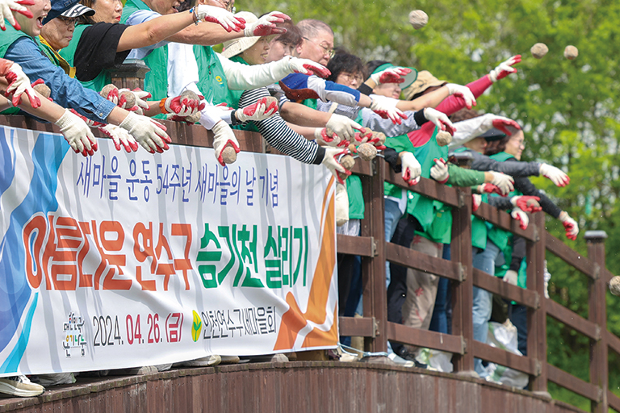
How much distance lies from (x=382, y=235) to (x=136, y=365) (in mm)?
4243

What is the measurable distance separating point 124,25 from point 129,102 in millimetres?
375

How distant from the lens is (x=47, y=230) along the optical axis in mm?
9324

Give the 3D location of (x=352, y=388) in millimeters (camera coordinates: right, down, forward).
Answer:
(239, 1027, 14223)

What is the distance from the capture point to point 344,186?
13.8m

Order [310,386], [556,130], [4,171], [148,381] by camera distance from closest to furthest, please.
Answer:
1. [4,171]
2. [148,381]
3. [310,386]
4. [556,130]

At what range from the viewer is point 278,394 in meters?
12.8

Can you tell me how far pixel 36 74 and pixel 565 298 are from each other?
2510cm

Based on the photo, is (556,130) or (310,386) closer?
(310,386)

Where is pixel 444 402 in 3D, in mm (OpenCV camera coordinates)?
(855, 1245, 16053)

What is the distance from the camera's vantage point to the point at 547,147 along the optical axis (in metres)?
32.9

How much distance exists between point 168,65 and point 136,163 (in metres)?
1.04

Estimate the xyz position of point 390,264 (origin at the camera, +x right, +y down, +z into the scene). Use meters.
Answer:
(0.50, 0.36, 15.81)

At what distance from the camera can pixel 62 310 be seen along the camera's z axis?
9434mm

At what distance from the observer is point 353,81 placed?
14.4 meters

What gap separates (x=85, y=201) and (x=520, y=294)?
27.1 ft

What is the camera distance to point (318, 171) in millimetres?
13526

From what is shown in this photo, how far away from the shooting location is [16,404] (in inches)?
351

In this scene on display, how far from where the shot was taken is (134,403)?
10.5 m

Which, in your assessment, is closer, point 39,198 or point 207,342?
point 39,198

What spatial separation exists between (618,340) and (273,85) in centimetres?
947

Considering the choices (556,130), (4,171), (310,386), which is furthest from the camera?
(556,130)

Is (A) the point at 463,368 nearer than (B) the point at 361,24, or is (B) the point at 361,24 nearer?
(A) the point at 463,368
